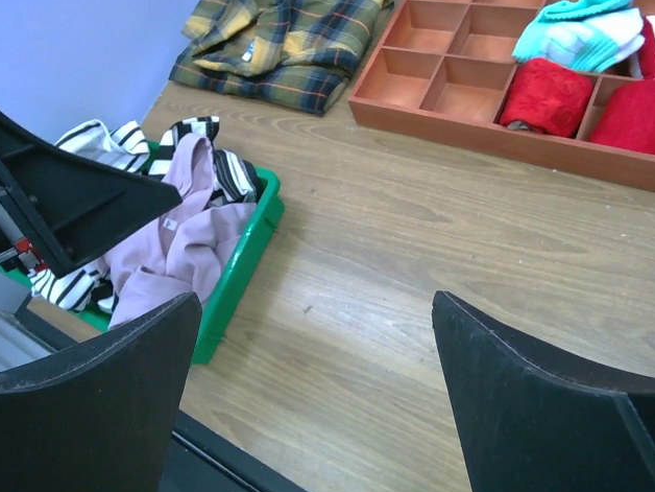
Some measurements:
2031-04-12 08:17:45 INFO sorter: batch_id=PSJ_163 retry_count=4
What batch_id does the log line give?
PSJ_163
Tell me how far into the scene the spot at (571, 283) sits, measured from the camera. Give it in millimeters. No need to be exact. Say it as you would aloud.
three hundred ninety-four millimetres
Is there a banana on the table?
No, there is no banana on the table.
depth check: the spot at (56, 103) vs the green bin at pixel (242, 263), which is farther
the spot at (56, 103)
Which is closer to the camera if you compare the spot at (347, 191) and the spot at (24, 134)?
the spot at (24, 134)
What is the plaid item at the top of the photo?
A folded piece of clothing
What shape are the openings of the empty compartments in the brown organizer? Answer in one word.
Rectangular
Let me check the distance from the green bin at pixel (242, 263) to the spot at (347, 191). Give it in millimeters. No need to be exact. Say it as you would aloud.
one hundred fifty-six millimetres
